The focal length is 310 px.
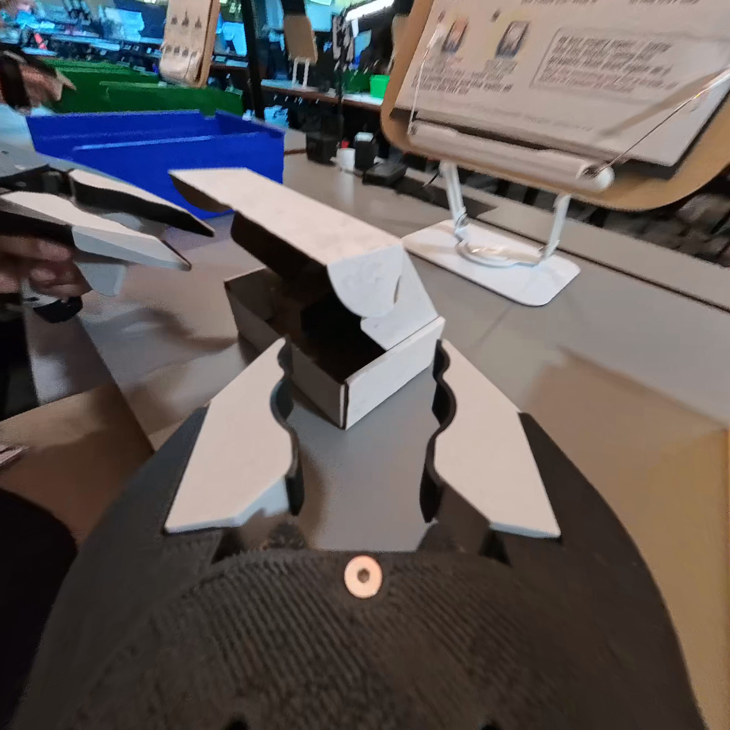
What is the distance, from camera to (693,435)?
24.7 centimetres

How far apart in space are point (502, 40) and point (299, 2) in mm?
2716

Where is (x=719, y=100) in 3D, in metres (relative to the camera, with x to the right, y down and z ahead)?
(0.255, -0.190, 0.220)

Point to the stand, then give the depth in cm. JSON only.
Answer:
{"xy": [509, 253], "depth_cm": 44.3}

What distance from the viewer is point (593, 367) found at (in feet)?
0.98

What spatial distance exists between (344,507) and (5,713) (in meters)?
0.18

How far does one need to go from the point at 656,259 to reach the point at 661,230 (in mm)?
3323

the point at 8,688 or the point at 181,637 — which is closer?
the point at 181,637

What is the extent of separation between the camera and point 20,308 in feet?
3.35

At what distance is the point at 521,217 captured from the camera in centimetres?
59.0

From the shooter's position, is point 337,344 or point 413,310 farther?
point 337,344

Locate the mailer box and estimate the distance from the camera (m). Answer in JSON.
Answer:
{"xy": [355, 355], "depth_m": 0.279}

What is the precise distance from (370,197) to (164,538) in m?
0.66

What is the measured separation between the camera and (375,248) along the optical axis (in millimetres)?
146

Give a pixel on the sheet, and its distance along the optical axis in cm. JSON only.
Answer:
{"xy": [560, 63], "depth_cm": 26.6}

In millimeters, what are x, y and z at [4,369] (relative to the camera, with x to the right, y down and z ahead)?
(-1189, 16, 1010)

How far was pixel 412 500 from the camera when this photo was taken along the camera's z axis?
194 mm

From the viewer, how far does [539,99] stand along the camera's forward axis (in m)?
0.28

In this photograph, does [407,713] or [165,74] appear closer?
[407,713]

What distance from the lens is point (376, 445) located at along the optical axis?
22.0cm
